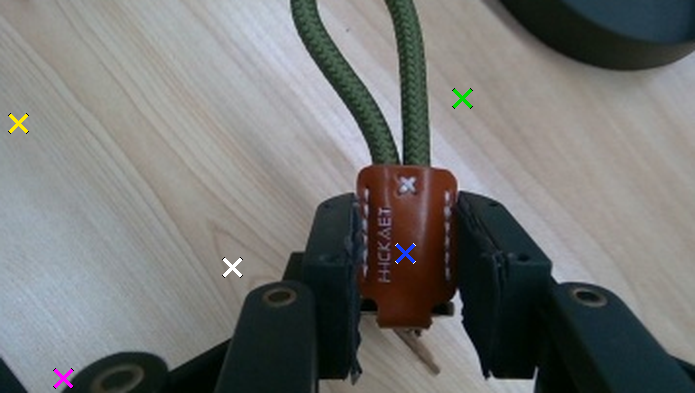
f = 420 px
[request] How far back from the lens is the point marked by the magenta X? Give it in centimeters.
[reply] 18.3 cm.
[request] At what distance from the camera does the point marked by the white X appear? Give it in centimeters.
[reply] 19.2 cm.
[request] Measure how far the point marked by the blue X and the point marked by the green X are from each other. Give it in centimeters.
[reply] 13.7 cm.
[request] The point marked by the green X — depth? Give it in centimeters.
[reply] 20.8 cm.
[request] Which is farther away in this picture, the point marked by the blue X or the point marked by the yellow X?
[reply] The point marked by the yellow X.
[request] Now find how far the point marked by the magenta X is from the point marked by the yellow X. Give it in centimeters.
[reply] 11.5 cm.
